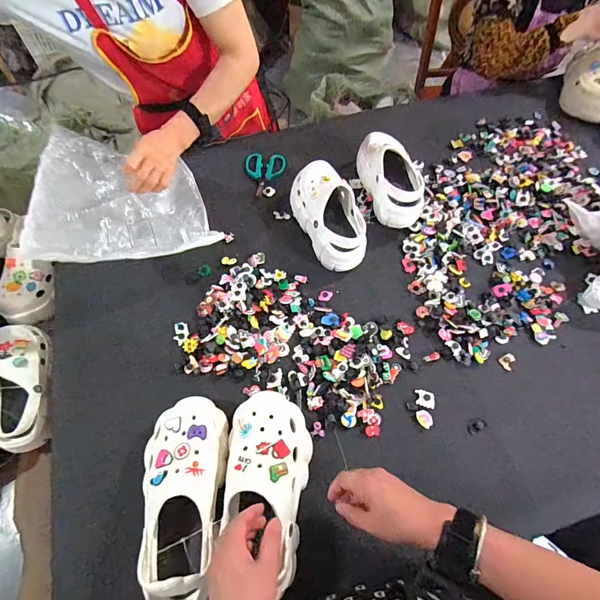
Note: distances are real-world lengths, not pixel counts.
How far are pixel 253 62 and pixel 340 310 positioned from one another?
488 mm

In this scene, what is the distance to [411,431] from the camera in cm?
60.6

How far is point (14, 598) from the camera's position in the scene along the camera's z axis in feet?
1.95

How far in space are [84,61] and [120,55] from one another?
87 millimetres

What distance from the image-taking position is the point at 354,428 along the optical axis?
0.60m

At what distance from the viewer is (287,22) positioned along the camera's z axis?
208.6 centimetres

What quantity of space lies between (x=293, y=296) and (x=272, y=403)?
0.23 metres

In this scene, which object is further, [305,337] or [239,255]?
[239,255]

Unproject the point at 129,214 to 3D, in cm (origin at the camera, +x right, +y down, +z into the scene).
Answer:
(-29.9, -15.0, 64.1)

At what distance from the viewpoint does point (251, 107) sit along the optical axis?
2.925 ft

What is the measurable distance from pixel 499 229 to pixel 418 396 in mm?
417

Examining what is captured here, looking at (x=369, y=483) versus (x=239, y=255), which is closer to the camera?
(x=369, y=483)

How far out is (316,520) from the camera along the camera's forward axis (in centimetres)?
53.4

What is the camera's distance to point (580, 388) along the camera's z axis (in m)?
0.66

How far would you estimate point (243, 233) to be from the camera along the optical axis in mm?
797

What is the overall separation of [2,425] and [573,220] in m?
1.19

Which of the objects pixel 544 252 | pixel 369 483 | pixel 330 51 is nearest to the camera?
pixel 369 483

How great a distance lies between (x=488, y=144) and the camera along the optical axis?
0.92 m

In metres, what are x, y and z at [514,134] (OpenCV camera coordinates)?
(0.544, -0.419, 0.932)

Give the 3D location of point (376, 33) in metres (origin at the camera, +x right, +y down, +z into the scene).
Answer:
(0.380, -1.326, 1.827)

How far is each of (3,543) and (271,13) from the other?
2523mm

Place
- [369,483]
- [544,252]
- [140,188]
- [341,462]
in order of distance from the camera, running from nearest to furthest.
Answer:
[369,483], [341,462], [140,188], [544,252]
